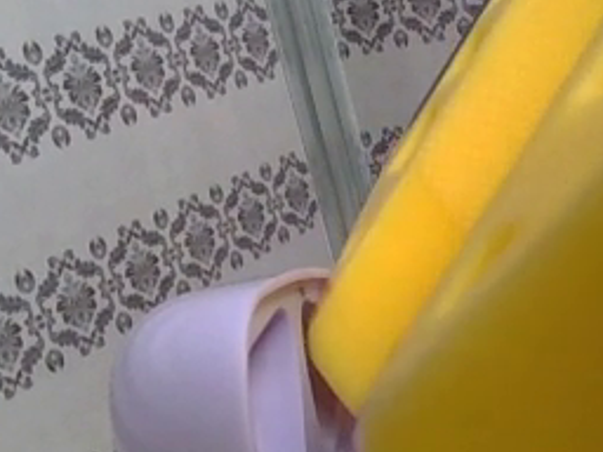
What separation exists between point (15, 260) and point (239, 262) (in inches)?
7.73

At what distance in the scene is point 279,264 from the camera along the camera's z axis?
0.790 m

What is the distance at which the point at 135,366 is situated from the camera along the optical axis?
0.072 m

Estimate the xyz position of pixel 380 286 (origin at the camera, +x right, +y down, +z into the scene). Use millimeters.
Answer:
(6, 4, 66)

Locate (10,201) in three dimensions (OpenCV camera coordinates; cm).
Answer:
(-17.8, -1.5, 60.9)

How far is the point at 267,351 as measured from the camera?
7.3 centimetres

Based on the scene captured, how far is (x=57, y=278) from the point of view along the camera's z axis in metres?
0.631

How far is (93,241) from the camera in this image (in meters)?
0.653

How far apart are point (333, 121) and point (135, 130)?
19.7 cm

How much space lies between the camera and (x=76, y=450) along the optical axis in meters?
0.631

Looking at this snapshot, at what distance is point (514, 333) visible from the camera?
1.68 inches

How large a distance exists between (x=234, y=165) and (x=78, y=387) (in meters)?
0.218

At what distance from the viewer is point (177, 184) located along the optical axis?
71.4 cm

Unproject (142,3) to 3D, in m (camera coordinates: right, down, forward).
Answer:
(-0.112, -0.160, 0.696)

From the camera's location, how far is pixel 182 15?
725 mm
